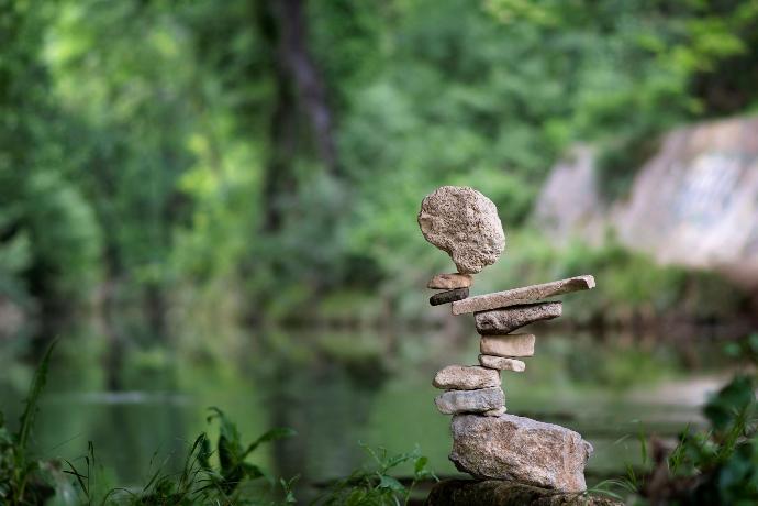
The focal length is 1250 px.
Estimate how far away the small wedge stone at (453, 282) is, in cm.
547.7
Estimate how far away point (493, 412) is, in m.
5.293
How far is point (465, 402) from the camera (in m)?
5.293
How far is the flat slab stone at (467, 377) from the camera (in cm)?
534.8
